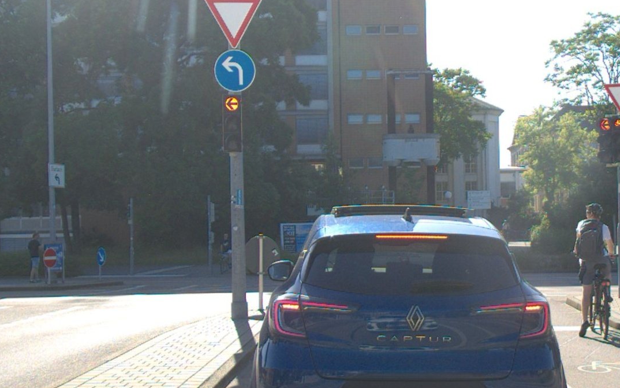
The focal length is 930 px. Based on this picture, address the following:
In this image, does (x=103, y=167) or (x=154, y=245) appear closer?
(x=103, y=167)

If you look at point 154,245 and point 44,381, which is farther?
point 154,245

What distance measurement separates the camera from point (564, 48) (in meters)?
68.3

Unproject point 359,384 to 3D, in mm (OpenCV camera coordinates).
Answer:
(248, 921, 4704)

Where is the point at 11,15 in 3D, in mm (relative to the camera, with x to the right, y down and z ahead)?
(-15933, -9123, 52300)

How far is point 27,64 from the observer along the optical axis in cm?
5506

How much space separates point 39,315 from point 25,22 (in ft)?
119

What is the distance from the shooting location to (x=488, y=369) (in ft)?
15.7

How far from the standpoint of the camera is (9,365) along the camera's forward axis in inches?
416

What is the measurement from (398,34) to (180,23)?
25.1 m

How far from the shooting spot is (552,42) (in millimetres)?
67434

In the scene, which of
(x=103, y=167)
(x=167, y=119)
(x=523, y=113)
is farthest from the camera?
(x=523, y=113)

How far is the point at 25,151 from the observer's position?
5369 centimetres

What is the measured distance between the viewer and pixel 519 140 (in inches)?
3070

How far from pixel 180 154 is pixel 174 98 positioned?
3.74 m

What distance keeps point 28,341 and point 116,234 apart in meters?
55.2

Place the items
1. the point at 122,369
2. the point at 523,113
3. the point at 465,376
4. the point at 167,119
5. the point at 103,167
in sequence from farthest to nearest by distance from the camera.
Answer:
the point at 523,113 → the point at 167,119 → the point at 103,167 → the point at 122,369 → the point at 465,376

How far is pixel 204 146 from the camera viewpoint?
5362cm

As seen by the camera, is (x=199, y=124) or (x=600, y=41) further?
(x=600, y=41)

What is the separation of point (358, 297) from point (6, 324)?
41.8 ft

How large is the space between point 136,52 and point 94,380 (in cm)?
4593

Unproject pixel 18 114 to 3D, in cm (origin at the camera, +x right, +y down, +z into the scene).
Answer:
(-1529, -395, 5115)

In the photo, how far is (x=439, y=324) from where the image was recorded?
4.81 metres
